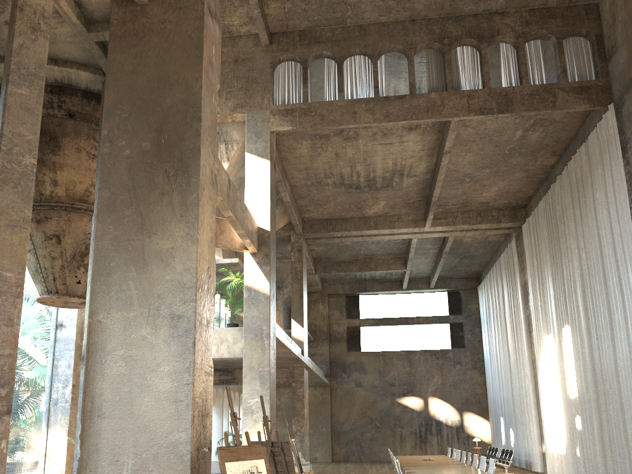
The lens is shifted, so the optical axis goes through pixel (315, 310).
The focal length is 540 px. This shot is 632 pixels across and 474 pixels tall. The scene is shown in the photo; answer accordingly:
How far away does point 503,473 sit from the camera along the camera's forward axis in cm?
1882

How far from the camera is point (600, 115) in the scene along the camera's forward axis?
1314cm

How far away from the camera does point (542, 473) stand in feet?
61.8

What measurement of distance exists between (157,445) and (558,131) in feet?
45.4

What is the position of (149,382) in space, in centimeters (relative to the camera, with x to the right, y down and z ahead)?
(-158, 68, 512)

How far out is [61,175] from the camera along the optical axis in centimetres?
771

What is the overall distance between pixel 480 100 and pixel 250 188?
5.82 meters

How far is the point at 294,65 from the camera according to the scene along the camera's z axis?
1391 cm

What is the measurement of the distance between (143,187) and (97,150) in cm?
283

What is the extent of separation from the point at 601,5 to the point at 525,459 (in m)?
14.8

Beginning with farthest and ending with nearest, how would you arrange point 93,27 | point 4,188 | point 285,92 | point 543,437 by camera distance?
point 543,437 → point 285,92 → point 93,27 → point 4,188

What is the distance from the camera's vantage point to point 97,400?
5139 mm

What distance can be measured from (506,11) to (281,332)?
9.90 metres

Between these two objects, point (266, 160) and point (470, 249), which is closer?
point (266, 160)

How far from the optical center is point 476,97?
1282 centimetres

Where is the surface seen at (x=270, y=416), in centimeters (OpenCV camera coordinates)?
(-100, 231, 1176)

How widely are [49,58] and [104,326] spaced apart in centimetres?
409

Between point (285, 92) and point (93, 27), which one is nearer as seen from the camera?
point (93, 27)

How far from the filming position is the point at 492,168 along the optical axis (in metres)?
16.6

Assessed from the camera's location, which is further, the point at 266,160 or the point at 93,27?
the point at 266,160

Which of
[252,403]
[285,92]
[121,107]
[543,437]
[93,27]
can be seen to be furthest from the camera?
[543,437]

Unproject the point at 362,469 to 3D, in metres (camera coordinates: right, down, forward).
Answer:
(1.91, 6.54, 22.23)

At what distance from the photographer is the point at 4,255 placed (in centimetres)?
482
